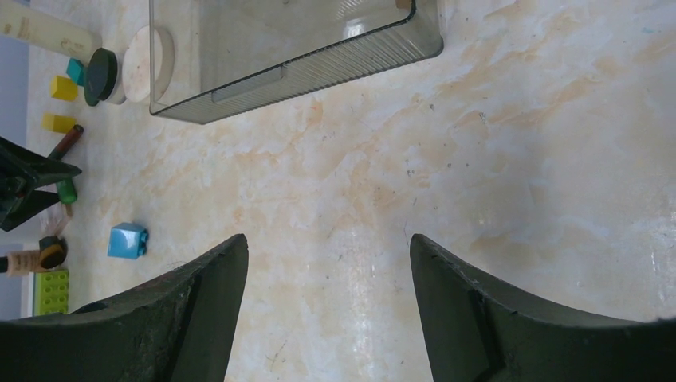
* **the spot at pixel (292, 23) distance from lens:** 273 millimetres
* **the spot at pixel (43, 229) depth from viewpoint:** 527 millimetres
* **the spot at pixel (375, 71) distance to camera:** 226 millimetres
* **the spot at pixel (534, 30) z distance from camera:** 178 millimetres
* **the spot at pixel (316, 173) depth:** 252 millimetres
